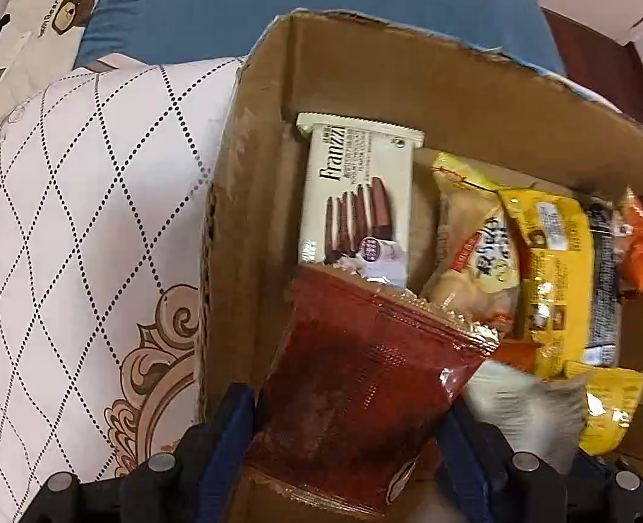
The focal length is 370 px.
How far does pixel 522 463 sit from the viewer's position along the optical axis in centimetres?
6.8

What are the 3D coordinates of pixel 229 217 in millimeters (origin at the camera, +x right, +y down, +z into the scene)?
(-38, -19, 150)

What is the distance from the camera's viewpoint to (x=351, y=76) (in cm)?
19.3

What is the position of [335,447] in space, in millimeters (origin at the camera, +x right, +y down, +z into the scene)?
(4, 58, 106)

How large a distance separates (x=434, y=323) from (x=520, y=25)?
109.5cm

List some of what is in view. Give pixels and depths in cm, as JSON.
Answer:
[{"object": "white Franzzi wafer pack", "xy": [356, 202], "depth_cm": 21.9}, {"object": "open cardboard box", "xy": [254, 136], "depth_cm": 17.3}, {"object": "dark red snack pack", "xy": [362, 395], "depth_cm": 10.4}, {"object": "orange pack", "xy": [639, 244], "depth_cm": 21.6}]

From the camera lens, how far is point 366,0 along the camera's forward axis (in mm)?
769

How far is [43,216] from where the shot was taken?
247 mm

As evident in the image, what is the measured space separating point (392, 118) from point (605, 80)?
1823mm

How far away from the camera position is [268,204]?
0.231 meters

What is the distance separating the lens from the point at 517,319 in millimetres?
232

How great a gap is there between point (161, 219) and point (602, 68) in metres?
2.007

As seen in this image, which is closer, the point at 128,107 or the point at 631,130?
the point at 631,130

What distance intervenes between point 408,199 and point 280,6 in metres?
0.824

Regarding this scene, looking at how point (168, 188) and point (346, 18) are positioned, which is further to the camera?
point (168, 188)

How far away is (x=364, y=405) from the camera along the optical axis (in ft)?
0.340

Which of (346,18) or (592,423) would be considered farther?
(592,423)

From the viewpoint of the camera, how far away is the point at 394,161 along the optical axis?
225 mm
